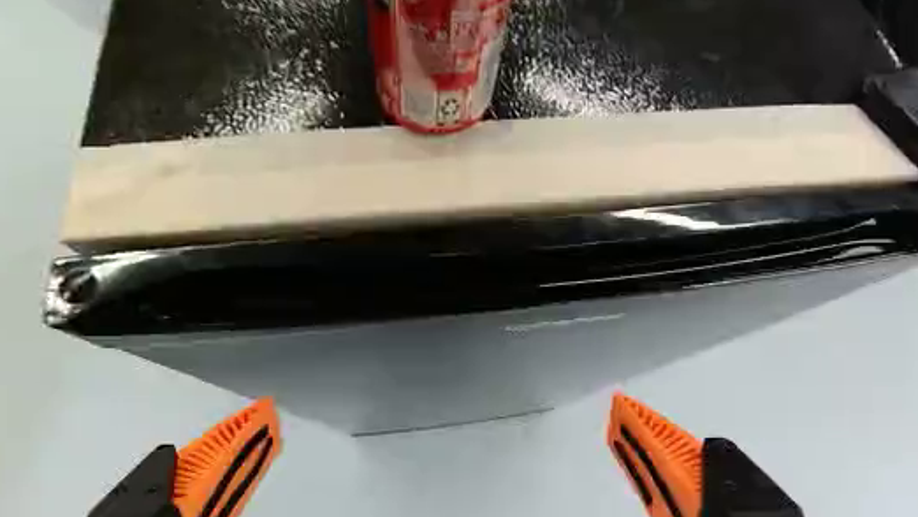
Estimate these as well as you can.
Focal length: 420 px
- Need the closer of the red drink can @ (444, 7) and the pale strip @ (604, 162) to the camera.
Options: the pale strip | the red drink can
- the red drink can
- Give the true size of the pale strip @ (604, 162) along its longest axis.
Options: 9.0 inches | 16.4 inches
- 16.4 inches
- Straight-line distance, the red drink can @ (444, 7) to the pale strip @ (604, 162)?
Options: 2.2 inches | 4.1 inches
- 4.1 inches
